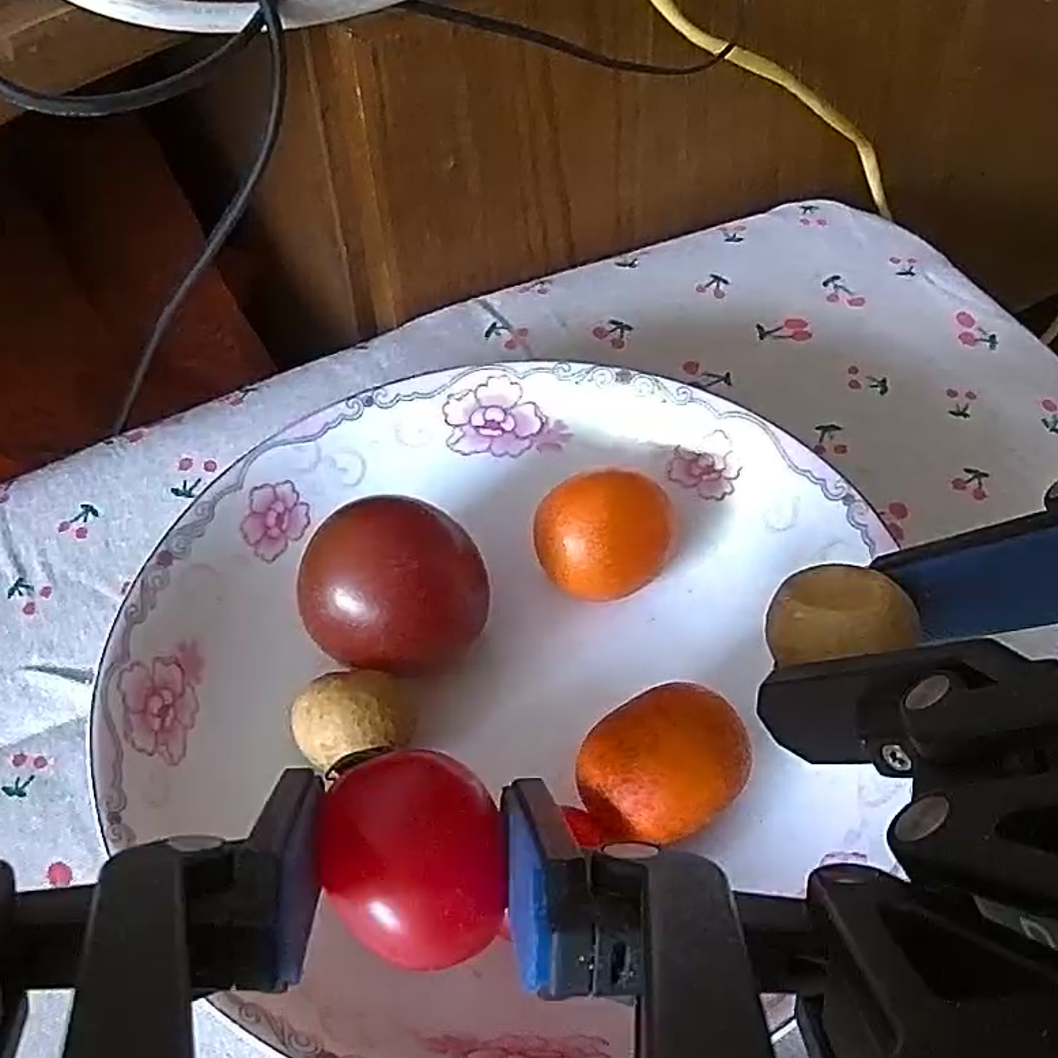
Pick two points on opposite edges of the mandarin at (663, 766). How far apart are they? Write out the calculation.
True size ≈ 3.0 cm
Endpoints: (623, 703), (705, 830)
Size in pixels = √((705 − 623)² + (830 − 703)²) = 151 px
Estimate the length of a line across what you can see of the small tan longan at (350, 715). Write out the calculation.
True size ≈ 2.7 cm
Endpoints: (291, 736), (408, 695)
Size in pixels = √((408 − 291)² + (736 − 695)²) = 124 px
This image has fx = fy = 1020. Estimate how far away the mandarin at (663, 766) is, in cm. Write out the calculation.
Distance from the camera = focal length × true size / size in pixels = 1020 × 3.0 / 151 = 20.3 cm
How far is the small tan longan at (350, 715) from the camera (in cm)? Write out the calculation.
Distance from the camera = focal length × true size / size in pixels = 1020 × 2.7 / 124 = 22.2 cm
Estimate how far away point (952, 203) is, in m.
0.40
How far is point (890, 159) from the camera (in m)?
0.36
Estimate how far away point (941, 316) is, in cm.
29.9
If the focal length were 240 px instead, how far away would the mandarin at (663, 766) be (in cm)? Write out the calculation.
Distance from the camera = focal length × true size / size in pixels = 240 × 3.0 / 151 = 4.8 cm
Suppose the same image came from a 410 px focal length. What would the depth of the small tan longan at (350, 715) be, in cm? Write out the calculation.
Distance from the camera = focal length × true size / size in pixels = 410 × 2.7 / 124 = 8.9 cm
